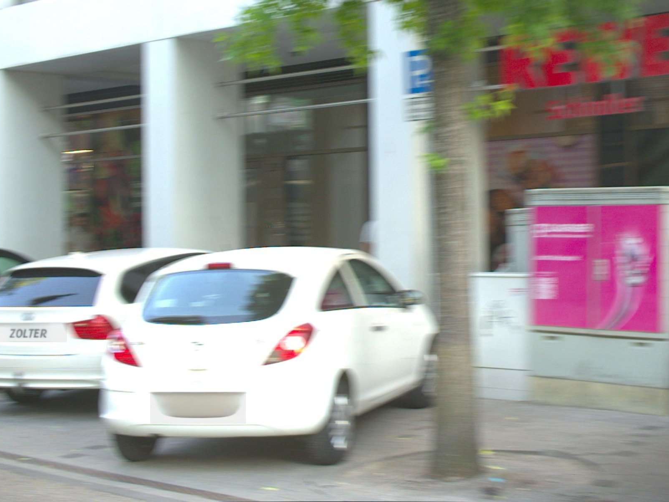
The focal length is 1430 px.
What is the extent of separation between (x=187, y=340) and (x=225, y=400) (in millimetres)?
496

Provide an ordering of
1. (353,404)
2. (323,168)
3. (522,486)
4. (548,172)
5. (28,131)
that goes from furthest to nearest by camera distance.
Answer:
(323,168), (28,131), (548,172), (353,404), (522,486)

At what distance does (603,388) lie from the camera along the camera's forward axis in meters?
11.7

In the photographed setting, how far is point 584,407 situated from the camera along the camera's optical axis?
467 inches

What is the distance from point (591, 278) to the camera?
11.8 m

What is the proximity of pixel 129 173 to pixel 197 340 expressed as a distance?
50.0 ft

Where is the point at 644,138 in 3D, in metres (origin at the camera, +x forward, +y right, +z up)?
(16.57, 3.59, 1.29)

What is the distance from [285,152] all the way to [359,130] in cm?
176

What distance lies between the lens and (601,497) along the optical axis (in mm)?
8606

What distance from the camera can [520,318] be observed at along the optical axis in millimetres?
12475

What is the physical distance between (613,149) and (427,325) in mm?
6001

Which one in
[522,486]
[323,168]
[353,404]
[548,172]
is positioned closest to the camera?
[522,486]

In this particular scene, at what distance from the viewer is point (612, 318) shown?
38.2 feet

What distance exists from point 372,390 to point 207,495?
1.72 metres

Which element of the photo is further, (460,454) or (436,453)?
(436,453)

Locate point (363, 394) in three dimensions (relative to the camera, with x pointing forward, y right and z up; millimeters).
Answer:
(10174, 202, -1011)

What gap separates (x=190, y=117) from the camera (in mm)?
17145

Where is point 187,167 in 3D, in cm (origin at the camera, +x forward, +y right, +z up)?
(1715, -175, 99)

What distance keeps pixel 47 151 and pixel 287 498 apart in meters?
12.5

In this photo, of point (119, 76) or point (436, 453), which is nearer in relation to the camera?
point (436, 453)

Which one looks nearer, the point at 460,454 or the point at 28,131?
the point at 460,454

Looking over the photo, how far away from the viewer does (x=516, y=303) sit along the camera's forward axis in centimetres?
1250

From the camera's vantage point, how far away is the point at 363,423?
33.0ft
